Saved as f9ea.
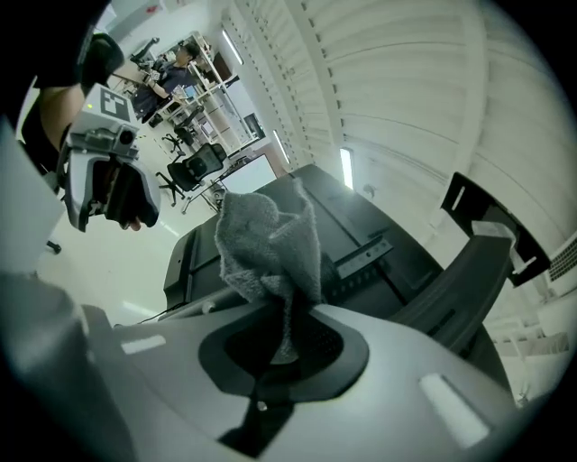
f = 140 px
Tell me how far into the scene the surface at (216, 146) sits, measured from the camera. Maybe 1.9 meters.
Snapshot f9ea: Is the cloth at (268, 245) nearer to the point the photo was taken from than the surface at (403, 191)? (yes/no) yes
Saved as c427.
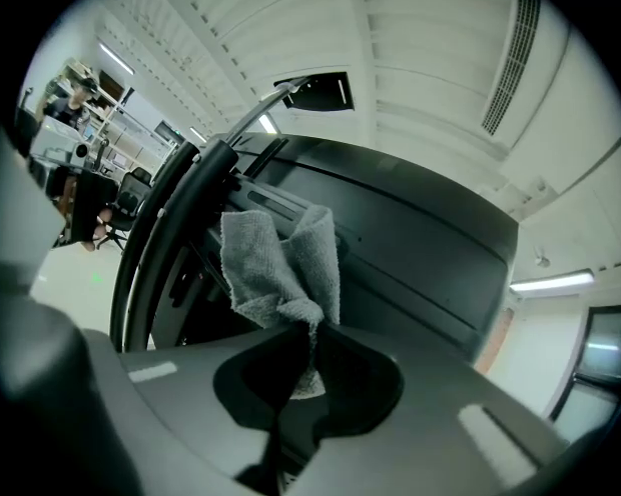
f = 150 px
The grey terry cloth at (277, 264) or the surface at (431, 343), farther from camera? the surface at (431, 343)
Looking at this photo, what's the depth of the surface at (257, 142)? Roughly 0.4 meters from the viewpoint.
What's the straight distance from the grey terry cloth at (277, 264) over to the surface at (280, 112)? That's roughly 2.6 meters.
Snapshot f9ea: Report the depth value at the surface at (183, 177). It's about 1.7 meters away.
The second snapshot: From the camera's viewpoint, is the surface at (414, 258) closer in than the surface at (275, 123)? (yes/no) yes
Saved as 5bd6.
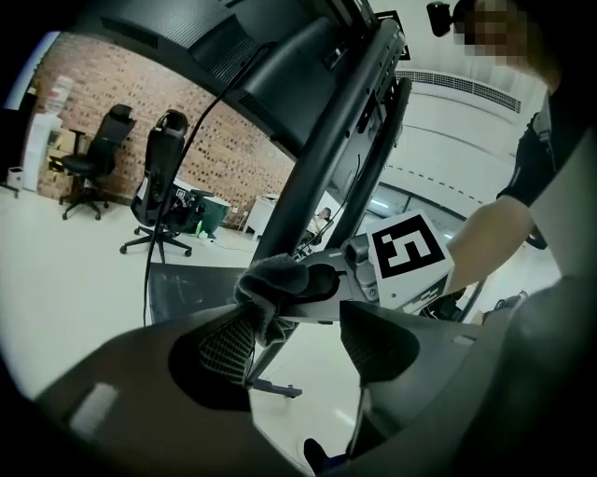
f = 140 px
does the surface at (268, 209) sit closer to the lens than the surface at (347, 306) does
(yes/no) no
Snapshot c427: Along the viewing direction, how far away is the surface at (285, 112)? 1.7 meters from the camera.
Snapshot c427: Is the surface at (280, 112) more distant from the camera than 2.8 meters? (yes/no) no
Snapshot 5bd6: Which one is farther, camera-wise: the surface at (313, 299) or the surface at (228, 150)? The surface at (228, 150) is the more distant one.
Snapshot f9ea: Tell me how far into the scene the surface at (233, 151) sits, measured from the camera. The camera is 3.9 meters from the surface at (233, 151).
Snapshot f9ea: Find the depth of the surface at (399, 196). About 1.5 meters from the camera.
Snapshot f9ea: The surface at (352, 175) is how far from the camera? Its depth is about 1.6 meters.
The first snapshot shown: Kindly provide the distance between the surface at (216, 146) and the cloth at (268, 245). Around 2.6 meters.
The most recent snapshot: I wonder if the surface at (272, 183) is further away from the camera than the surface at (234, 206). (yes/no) yes
